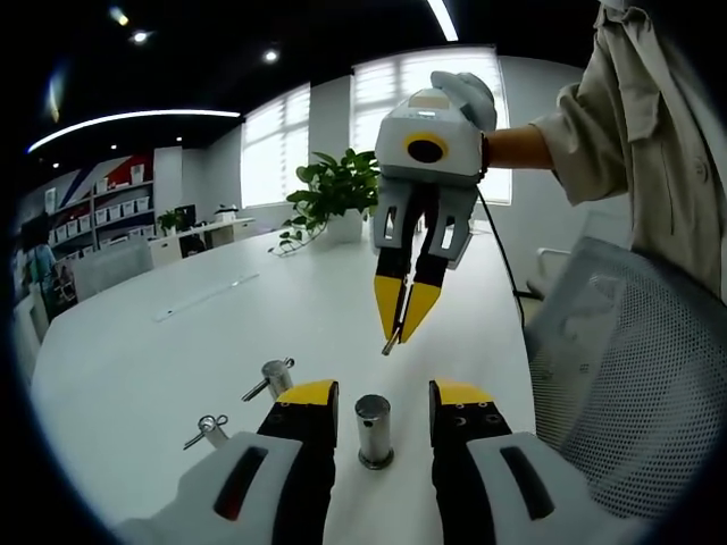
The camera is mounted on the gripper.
Question: How far does the camera sit from the bare upright metal pin seen at (x=375, y=436)?
Answer: 11.8 centimetres

Question: Now find how far the spot at (x=178, y=232) is from the bare upright metal pin seen at (x=375, y=436).
Answer: 360.2 centimetres

Question: Need depth of the spot at (x=533, y=277) from the camera.
Answer: 134.4 centimetres

Question: What is the direct line distance between the spot at (x=426, y=376) and the spot at (x=533, y=277)?
Answer: 147.3 centimetres

Question: i need the depth for the spot at (x=426, y=376)
Answer: 22.9 centimetres

Question: Ranking the spot at (x=242, y=207) and the spot at (x=512, y=201) by distance from the camera, which comes out farther?
Answer: The spot at (x=242, y=207)

Question: I'd like the distance from the camera to the spot at (x=316, y=179).
Answer: 84.2 centimetres

Question: What's the camera depth reading for the spot at (x=178, y=232)?
Answer: 237.3 centimetres

